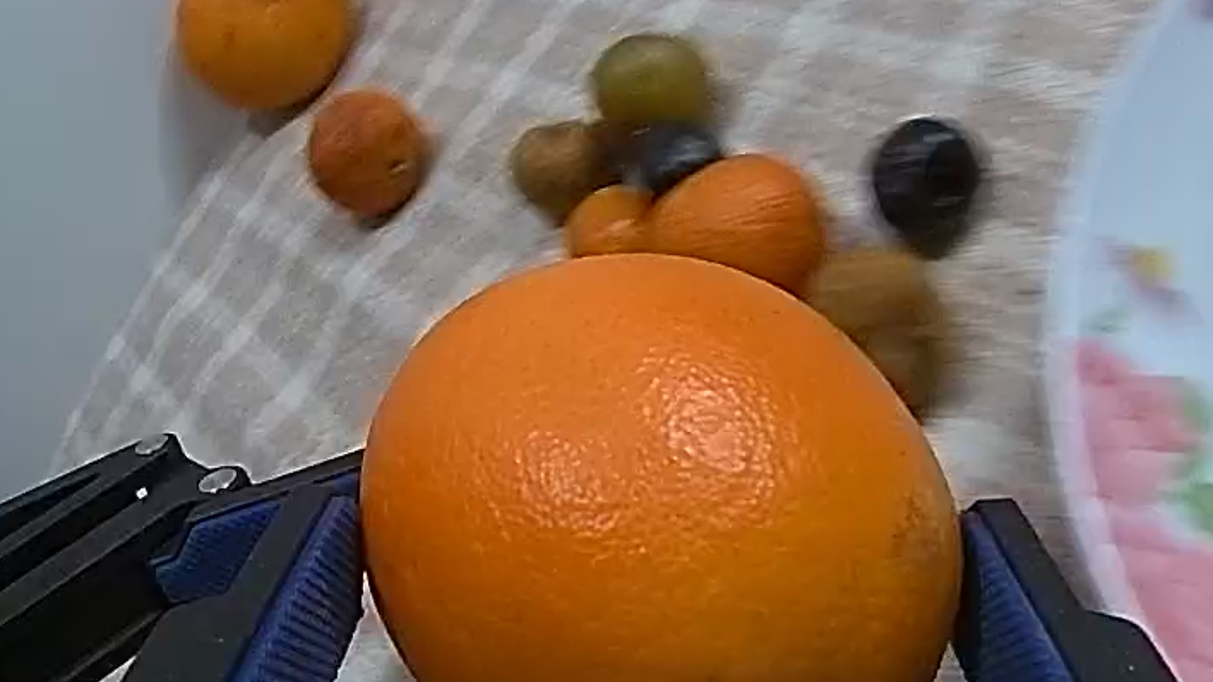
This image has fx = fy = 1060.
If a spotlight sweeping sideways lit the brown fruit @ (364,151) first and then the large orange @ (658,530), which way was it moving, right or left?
right
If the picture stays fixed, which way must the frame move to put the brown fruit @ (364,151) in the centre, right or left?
left
